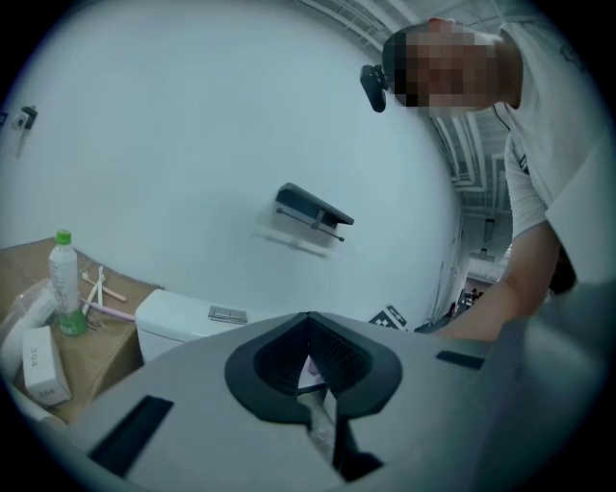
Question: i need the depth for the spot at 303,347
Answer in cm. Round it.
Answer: approximately 10 cm

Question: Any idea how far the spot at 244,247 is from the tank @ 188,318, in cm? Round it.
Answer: approximately 27 cm

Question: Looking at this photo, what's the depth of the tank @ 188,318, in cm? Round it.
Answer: approximately 22 cm

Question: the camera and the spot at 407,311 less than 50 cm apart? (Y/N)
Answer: N

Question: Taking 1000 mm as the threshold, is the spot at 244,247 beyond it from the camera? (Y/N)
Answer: N

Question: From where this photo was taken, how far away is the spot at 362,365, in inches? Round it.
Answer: approximately 2 in

